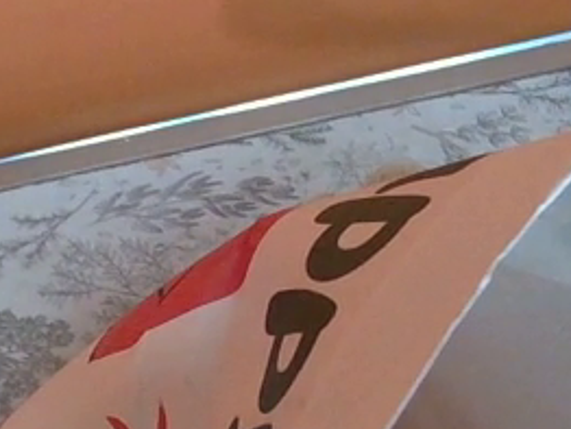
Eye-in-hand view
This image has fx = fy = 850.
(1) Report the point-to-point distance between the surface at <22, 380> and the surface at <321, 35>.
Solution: approximately 25.8 centimeters
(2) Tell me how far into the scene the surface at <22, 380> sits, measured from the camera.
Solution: approximately 39.5 centimeters
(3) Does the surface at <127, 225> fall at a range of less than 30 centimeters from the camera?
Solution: no
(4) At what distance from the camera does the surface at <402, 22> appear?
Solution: approximately 51.2 centimeters
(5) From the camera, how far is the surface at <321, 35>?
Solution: approximately 50.5 centimeters
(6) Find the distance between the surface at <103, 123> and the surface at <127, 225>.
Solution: approximately 9.0 centimeters
